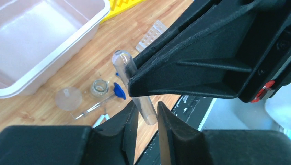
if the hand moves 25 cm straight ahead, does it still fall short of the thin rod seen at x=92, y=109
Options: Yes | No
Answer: No
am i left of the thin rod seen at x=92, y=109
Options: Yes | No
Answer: No
